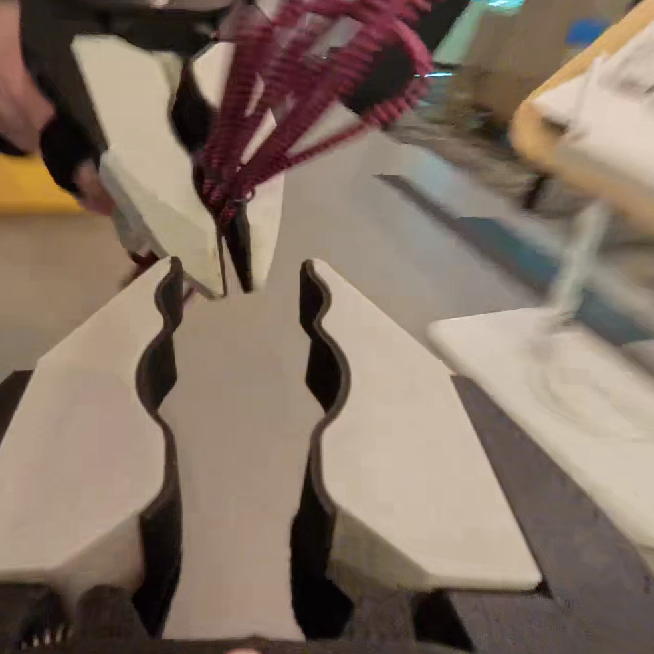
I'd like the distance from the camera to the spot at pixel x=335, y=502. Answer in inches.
2.9 inches

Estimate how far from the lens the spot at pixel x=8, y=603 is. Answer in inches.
2.2 inches

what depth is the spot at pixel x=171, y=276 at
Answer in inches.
4.6 inches

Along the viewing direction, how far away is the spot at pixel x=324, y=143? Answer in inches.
5.2 inches

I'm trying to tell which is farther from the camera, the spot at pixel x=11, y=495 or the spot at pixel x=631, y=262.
the spot at pixel x=631, y=262

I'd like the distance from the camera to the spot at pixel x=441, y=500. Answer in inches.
3.0 inches

